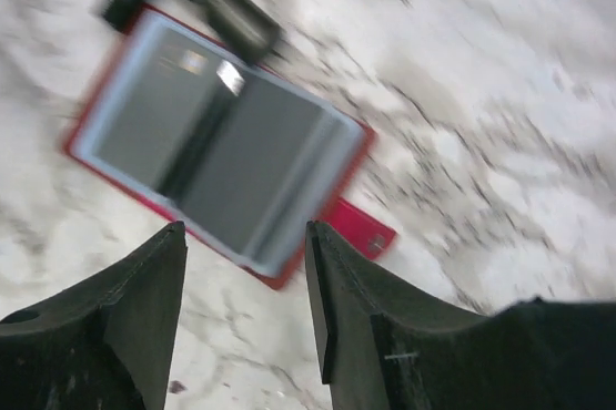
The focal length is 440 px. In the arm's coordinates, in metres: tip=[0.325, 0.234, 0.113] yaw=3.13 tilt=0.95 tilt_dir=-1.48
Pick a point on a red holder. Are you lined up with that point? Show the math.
Red holder: at (370, 236)
Going straight down, the gripper lands at: (276, 223)
Offset right in the image: about 0.050 m
Offset up in the image: about -0.007 m
Image right, in the arm's axes = (cos(yaw), sin(yaw)) = (cos(3.13), sin(3.13)) = (-1.000, 0.012)
Image up, in the arm's axes = (-sin(yaw), cos(yaw)) = (-0.012, -1.000)
Move = offset right * image right + offset up * image up = 0.050 * (-1.000, 0.012) + (-0.007) * (-0.012, -1.000) = (-0.050, 0.008) m
Goal = tip + move = (0.325, 0.234) + (-0.050, 0.008) = (0.275, 0.242) m
Length of the move = sqrt((-0.050)^2 + 0.008^2) = 0.051 m
Lined up (within 0.02 m)? 0.051 >= 0.02, so no
